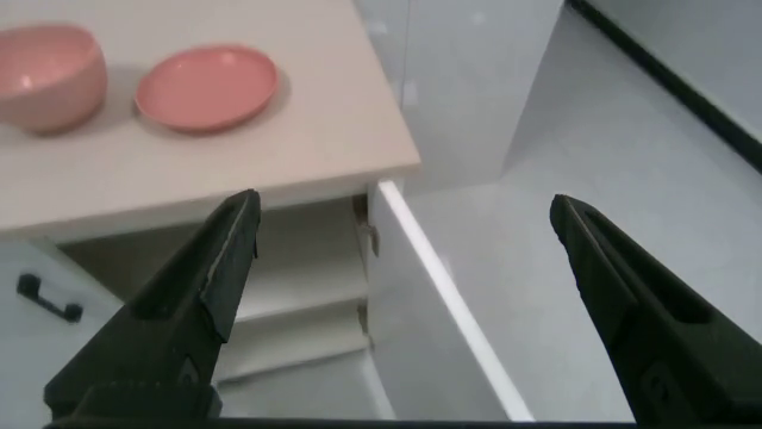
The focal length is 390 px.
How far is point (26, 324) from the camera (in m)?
0.556
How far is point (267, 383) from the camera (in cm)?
101.1
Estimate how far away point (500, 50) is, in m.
1.073
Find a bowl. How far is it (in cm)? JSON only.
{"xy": [51, 55], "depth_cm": 47.2}
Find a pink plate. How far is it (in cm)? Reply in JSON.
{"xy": [207, 88], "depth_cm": 50.1}
